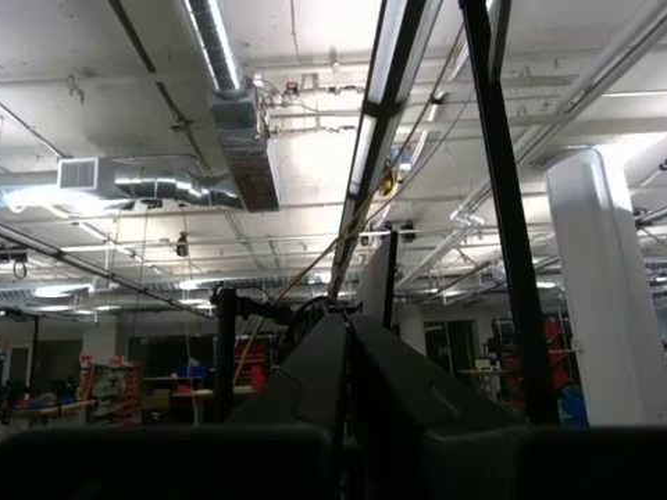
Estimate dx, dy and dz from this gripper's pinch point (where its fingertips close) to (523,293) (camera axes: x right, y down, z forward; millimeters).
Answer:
(289, 48, 605)

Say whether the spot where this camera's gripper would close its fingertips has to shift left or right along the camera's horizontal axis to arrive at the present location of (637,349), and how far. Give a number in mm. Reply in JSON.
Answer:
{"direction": "right", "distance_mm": 1958}

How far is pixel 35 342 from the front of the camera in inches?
183.52

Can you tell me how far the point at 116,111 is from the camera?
10.169 ft

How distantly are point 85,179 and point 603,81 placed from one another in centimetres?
347.3

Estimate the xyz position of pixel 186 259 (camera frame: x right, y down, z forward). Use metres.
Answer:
(-1.713, 0.105, 5.147)

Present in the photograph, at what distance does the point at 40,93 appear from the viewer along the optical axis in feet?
9.319

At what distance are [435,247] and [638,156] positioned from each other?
2079 millimetres

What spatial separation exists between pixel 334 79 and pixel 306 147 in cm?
73.9

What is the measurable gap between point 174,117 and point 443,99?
6.157 ft

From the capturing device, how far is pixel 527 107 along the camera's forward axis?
304.0 centimetres

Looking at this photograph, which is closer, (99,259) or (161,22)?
(161,22)

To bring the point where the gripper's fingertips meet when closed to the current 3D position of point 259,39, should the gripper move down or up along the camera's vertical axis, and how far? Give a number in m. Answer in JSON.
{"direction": "up", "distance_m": 1.199}

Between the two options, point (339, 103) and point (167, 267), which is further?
point (167, 267)

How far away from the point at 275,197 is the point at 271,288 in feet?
6.864

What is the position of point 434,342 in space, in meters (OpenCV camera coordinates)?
(1.143, 1.059, 5.223)

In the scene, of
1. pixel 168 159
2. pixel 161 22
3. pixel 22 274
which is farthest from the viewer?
pixel 22 274

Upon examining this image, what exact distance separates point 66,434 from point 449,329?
5.505 m

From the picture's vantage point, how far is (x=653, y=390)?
2939mm

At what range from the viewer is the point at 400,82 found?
5.604 ft

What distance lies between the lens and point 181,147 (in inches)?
141.06

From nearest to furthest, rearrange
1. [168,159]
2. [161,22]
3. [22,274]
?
[161,22]
[168,159]
[22,274]

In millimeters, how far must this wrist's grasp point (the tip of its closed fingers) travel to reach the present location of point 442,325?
5414

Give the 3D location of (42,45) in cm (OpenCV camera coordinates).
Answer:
(-168.9, -119.1, 249.3)

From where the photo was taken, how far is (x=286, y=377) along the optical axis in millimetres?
71

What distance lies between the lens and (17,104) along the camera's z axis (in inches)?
114.46

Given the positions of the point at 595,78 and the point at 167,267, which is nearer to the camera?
the point at 595,78
